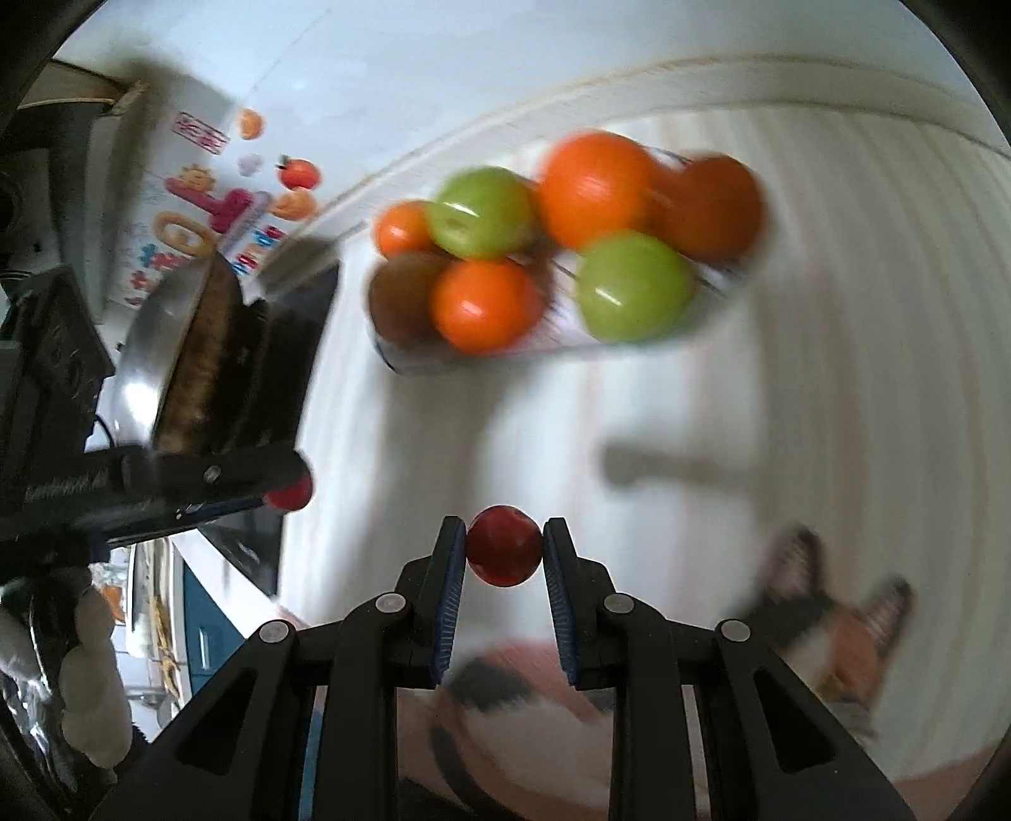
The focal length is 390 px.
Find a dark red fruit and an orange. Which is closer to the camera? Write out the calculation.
Dark red fruit: at (503, 537), depth ≈ 11.5 cm
Orange: at (594, 186), depth ≈ 15.8 cm
Comparison: 11.5 < 15.8
Closer to the camera: dark red fruit
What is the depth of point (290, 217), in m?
0.43
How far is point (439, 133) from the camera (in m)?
0.30
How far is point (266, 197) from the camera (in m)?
0.38
